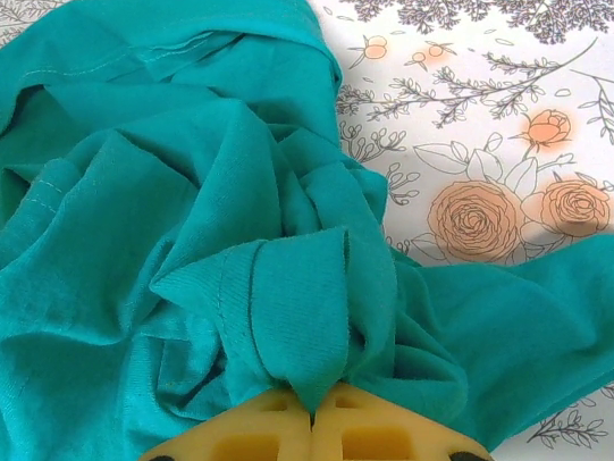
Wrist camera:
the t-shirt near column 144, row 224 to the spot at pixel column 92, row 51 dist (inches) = 6
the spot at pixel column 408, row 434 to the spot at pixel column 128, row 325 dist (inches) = 3
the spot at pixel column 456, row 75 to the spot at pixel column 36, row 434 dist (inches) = 9
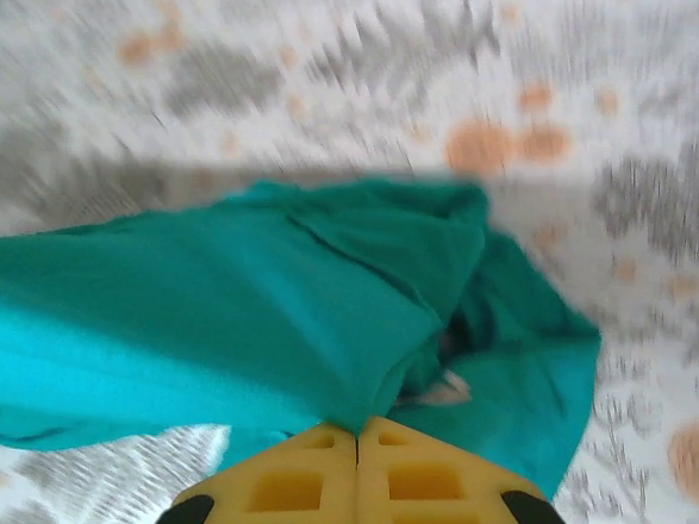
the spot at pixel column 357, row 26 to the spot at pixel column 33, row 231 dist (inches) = 13
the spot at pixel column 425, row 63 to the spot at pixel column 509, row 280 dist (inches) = 7
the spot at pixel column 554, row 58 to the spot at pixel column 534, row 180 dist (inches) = 4
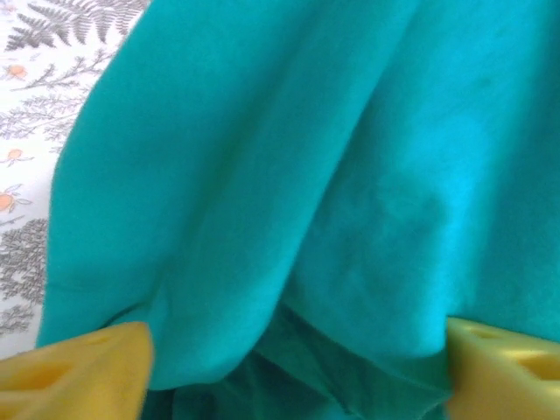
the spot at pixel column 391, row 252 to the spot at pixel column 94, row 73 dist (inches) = 13
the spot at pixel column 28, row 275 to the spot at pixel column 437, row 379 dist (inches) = 9
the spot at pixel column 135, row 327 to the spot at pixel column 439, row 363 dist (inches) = 3
